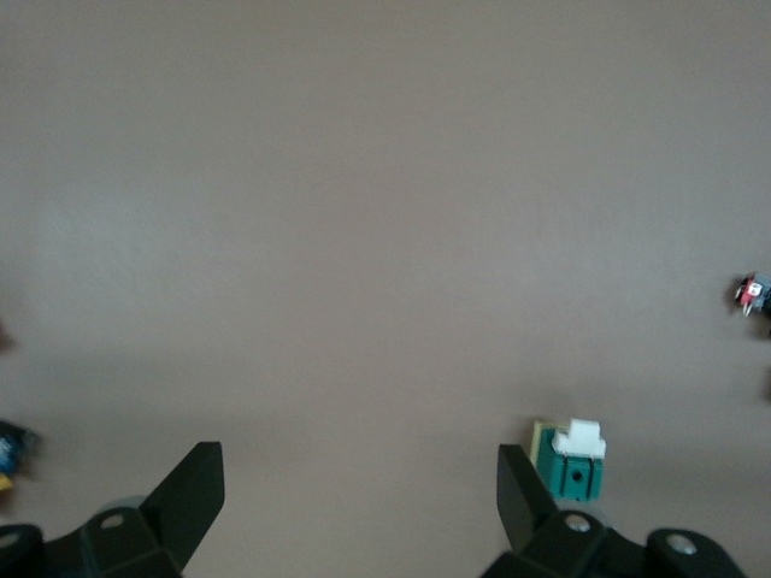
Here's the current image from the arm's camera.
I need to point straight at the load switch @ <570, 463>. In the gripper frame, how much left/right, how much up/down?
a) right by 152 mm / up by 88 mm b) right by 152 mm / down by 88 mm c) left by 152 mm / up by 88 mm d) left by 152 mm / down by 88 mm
b)
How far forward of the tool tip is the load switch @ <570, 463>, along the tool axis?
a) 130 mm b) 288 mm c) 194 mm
c)
